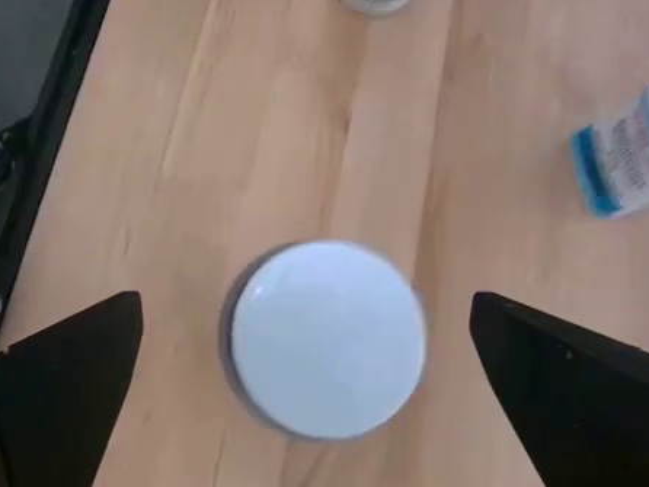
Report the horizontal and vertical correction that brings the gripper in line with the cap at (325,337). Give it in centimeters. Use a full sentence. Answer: To line the gripper up with the cap at (325,337), it should move 0.4 cm right and 1.1 cm down.
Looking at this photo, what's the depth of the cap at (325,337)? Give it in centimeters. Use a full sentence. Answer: The scene depth at the cap at (325,337) is 11.7 cm.
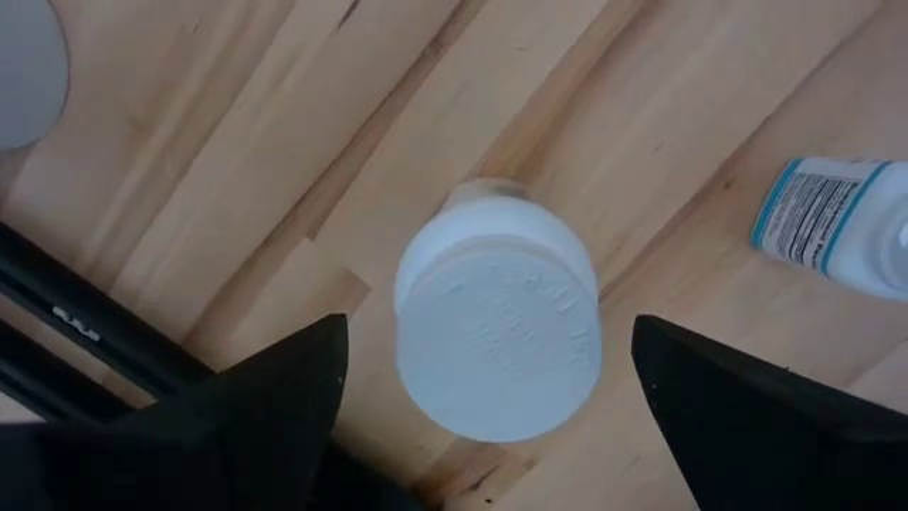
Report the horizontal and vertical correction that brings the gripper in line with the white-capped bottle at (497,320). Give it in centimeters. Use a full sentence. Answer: To line the gripper up with the white-capped bottle at (497,320), it should move 0.1 cm left and 0.5 cm up.
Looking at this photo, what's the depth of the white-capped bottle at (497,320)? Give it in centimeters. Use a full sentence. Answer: The scene depth at the white-capped bottle at (497,320) is 10.8 cm.
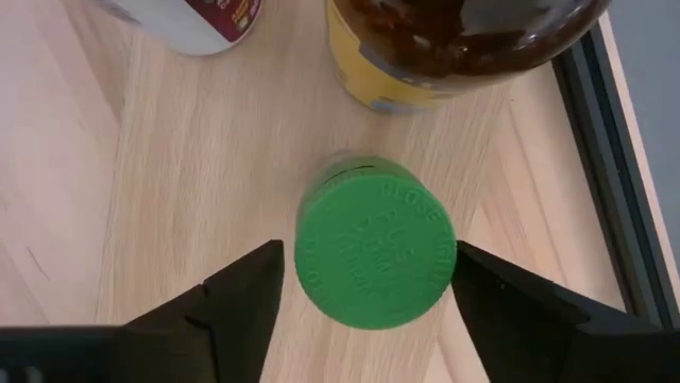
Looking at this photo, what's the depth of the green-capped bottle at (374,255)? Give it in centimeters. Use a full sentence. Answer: The scene depth at the green-capped bottle at (374,255) is 9.3 cm.
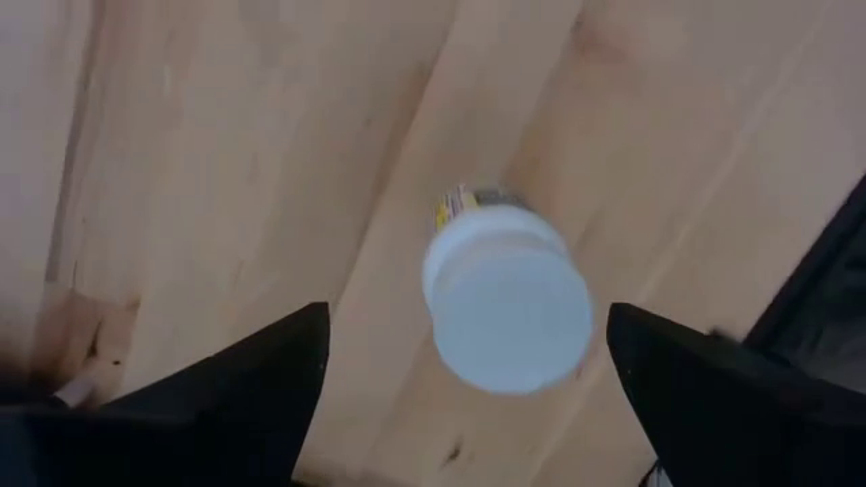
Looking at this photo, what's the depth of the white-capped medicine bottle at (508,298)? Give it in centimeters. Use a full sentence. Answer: The scene depth at the white-capped medicine bottle at (508,298) is 11.7 cm.
